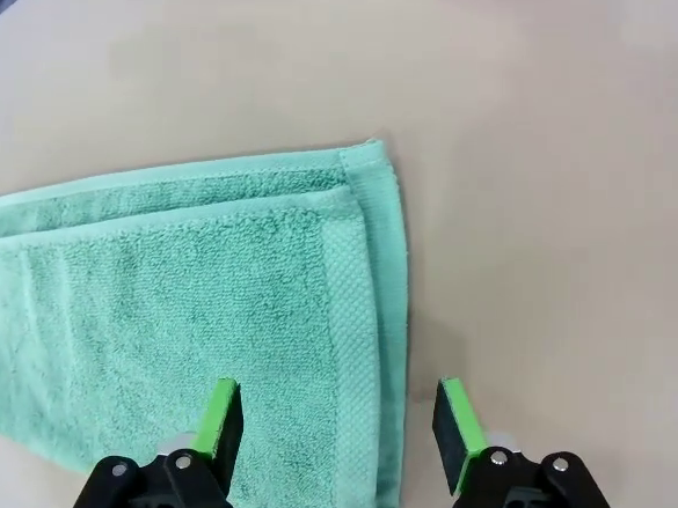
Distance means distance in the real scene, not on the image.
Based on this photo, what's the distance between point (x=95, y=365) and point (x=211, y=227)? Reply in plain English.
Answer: The vector from point (x=95, y=365) to point (x=211, y=227) has a length of 0.116 m.
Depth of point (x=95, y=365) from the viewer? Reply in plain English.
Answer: Point (x=95, y=365) has a depth from the camera of 0.202 m.
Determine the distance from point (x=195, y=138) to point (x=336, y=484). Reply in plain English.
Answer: The real-world distance between point (x=195, y=138) and point (x=336, y=484) is approximately 0.161 m.
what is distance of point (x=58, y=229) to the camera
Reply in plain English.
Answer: Point (x=58, y=229) lies at roughly 0.201 m from the camera.
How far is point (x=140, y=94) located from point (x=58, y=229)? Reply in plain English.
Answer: Straight-line distance, point (x=140, y=94) to point (x=58, y=229): 0.093 m.
